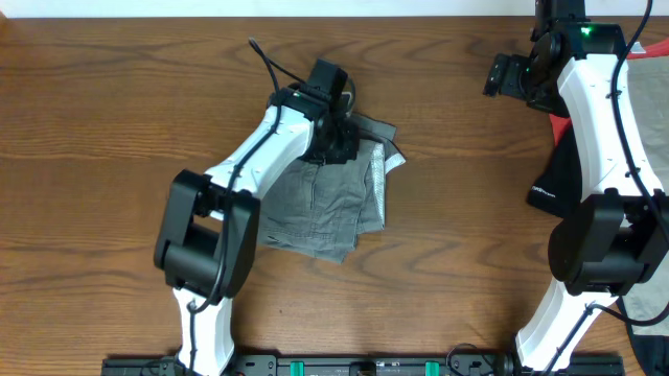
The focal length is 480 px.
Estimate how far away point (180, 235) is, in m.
0.50
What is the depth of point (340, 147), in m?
0.81
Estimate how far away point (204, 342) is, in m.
0.60
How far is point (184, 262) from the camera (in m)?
0.51
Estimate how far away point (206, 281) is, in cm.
50.4
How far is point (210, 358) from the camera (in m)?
0.64
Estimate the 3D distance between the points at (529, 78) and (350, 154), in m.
0.30
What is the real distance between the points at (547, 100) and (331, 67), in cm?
33.5
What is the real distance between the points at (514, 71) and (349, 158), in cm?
29.2
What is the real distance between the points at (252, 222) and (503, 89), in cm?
46.5
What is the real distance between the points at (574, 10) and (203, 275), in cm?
56.3
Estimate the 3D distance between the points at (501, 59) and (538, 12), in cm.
11.6
